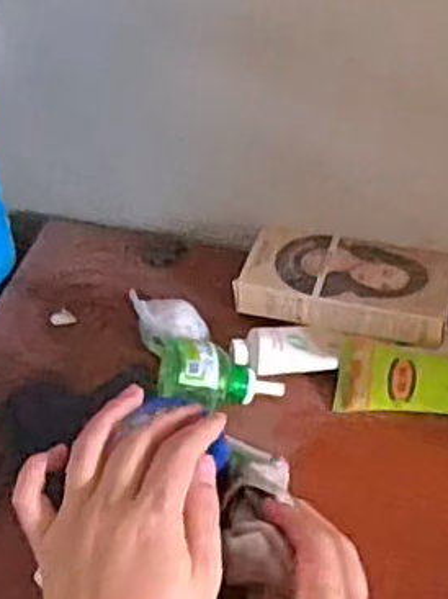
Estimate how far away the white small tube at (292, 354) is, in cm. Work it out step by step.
Endpoints: (230, 351), (339, 347)
Actual span ≈ 7.0 cm
Apparent span = √((339 − 230)² + (351 − 347)²) = 109 px
Focal length ≈ 920 px
Distance = focal length × actual span ÷ apparent span = 920 × 7.0 ÷ 109 = 59.1 cm
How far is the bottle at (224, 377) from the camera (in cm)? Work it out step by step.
Endpoints: (157, 356), (285, 390)
Actual span ≈ 7.8 cm
Apparent span = √((285 − 157)² + (390 − 356)²) = 132 px
Distance = focal length × actual span ÷ apparent span = 920 × 7.8 ÷ 132 = 54.4 cm
